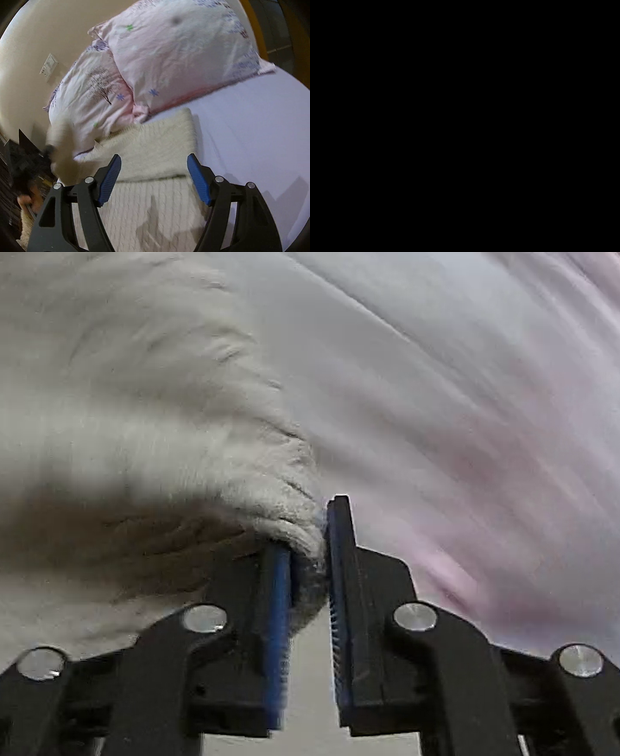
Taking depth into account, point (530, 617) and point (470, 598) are 9.6 centimetres apart.
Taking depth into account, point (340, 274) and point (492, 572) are 29.1 centimetres apart.
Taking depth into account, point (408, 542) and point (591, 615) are 32.2 centimetres apart.
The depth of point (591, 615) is 55.0 centimetres.
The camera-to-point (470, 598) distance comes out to 43.1 centimetres.
